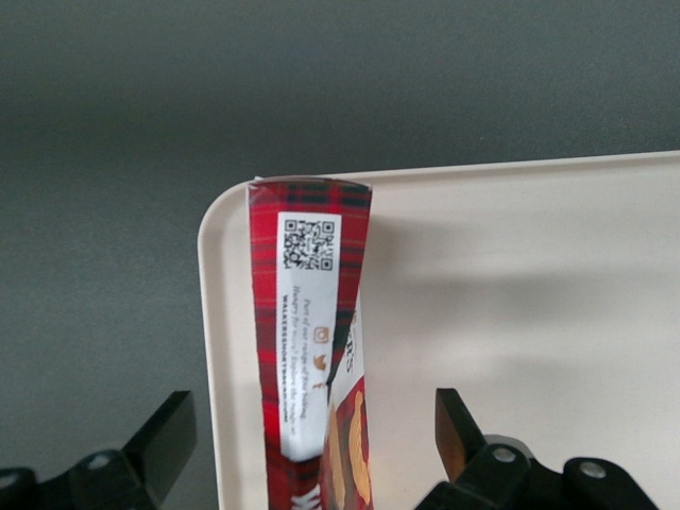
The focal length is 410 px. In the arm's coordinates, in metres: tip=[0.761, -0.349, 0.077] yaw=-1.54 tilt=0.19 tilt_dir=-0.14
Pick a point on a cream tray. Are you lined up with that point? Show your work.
Cream tray: pixel (530, 299)
Spot straight below the gripper: (312, 392)
Error right in the image: about 0.120 m
Error up in the image: about 0.030 m
Image right, in the arm's axes = (cos(yaw), sin(yaw)) = (cos(-1.54), sin(-1.54)) = (0.031, -1.000)
Image up, in the arm's axes = (-sin(yaw), cos(yaw)) = (1.000, 0.031)
Move = error right * image right + error up * image up = 0.120 * (0.031, -1.000) + 0.030 * (1.000, 0.031) = (0.034, -0.119) m
Target = tip + move = (0.761, -0.349) + (0.034, -0.119) = (0.795, -0.468) m
Length of the move = sqrt(0.034^2 + (-0.119)^2) = 0.124 m
Lined up (within 0.02 m)? 0.124 >= 0.02, so no
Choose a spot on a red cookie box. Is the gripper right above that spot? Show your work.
Red cookie box: pixel (308, 351)
Spot straight below the gripper: (312, 392)
Error right in the image: about 0.002 m
Error up in the image: about 0.027 m
Image right, in the arm's axes = (cos(yaw), sin(yaw)) = (cos(-1.54), sin(-1.54)) = (0.031, -1.000)
Image up, in the arm's axes = (-sin(yaw), cos(yaw)) = (1.000, 0.031)
Move = error right * image right + error up * image up = 0.002 * (0.031, -1.000) + 0.027 * (1.000, 0.031) = (0.027, -0.001) m
Target = tip + move = (0.761, -0.349) + (0.027, -0.001) = (0.788, -0.350) m
Length of the move = sqrt(0.027^2 + (-0.001)^2) = 0.027 m
Lined up (within 0.02 m)? 0.027 >= 0.02, so no
